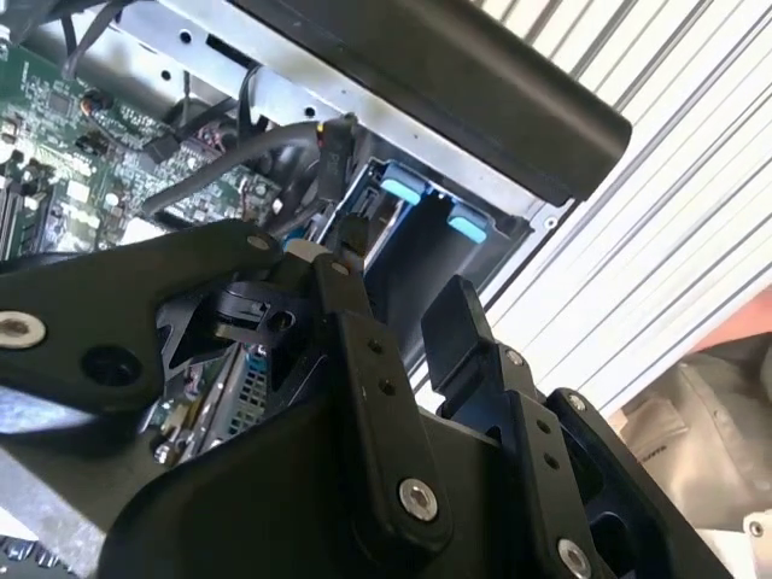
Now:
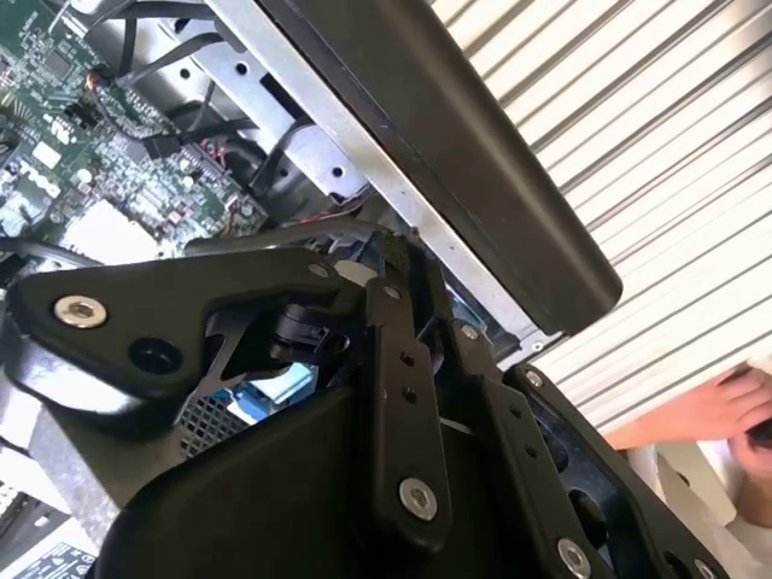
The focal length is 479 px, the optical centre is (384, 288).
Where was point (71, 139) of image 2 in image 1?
[92, 169]
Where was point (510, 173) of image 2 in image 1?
[449, 31]
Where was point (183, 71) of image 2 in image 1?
[164, 73]
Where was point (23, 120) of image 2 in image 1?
[50, 165]
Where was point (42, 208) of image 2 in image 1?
[91, 240]
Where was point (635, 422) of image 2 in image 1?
[750, 312]
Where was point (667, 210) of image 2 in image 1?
[712, 51]
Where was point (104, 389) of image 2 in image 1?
moved
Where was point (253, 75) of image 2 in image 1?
[198, 39]
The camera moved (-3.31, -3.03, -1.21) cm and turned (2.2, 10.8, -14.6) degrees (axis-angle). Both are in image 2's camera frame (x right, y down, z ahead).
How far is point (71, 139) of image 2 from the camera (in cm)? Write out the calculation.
In image 1: (92, 169)
Lens distortion: small
Without the rotation = (92, 169) rotated by (-2.2, -10.8, 14.6) degrees = (2, 82)
Parallax in x = 2 − 71 = -69 px
Pixels from centre = 2 − 384 = -382 px
Depth = (focal length × move right − pixels from centre × move ahead) ÷ parallax = (479 × (-3.31) − (-382) × (-1.21)) ÷ (-69) = (-1585.49 − 462.22) ÷ (-69) = -2047.71 ÷ (-69) = 29.7 cm
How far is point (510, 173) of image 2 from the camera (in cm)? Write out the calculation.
In image 1: (449, 31)
Lens distortion: small
Without the rotation = (449, 31) rotated by (-2.2, -10.8, 14.6) degrees = (417, 71)
Parallax in y = 71 − 173 = -102 px
Pixels from centre = 71 − 288 = -217 px
Depth = (focal length × move down − pixels from centre × move ahead) ÷ parallax = (479 × (-3.03) − (-217) × (-1.21)) ÷ (-102) = (-1451.37 − 262.57) ÷ (-102) = -1713.94 ÷ (-102) = 16.8 cm
